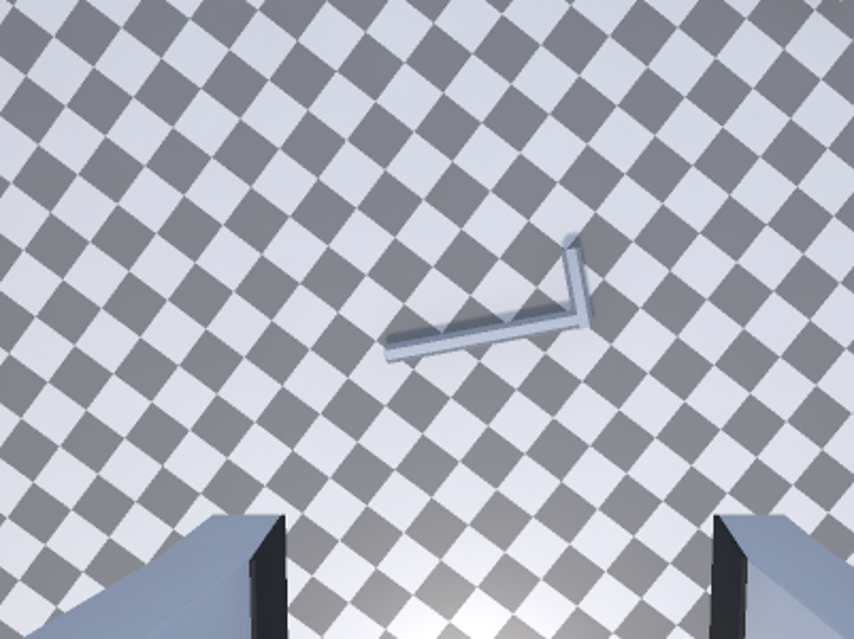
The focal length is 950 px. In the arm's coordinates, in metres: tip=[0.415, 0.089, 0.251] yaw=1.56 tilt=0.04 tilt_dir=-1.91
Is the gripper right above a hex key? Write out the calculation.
Hex key: pixel (507, 329)
Where the gripper would land: (524, 333)
Error right in the image ≈ -0.007 m
Error up in the image ≈ 0.002 m
Image right, in the arm's axes = (cos(yaw), sin(yaw)) = (cos(1.56), sin(1.56)) = (0.011, 1.000)
Image up, in the arm's axes = (-sin(yaw), cos(yaw)) = (-1.000, 0.011)
Move = error right × image right + error up × image up = -0.007 × (0.011, 1.000) + 0.002 × (-1.000, 0.011) = (-0.002, -0.007) m
New position = tip + move = (0.415, 0.089) + (-0.002, -0.007) = (0.413, 0.082) m
Distance to move = √((-0.002)² + (-0.007)²) = 0.007 m
Lined up (within 0.02 m)? 0.007 < 0.02, so yes
